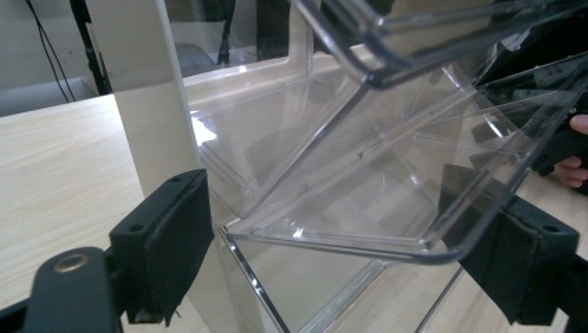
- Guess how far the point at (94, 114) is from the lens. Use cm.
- 38.9 centimetres
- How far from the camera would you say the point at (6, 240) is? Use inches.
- 9.4 inches
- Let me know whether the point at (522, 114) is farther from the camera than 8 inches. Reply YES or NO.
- YES
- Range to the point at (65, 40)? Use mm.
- 1231 millimetres
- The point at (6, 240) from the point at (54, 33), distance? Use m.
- 1.348 metres
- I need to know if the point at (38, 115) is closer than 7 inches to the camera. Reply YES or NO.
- NO
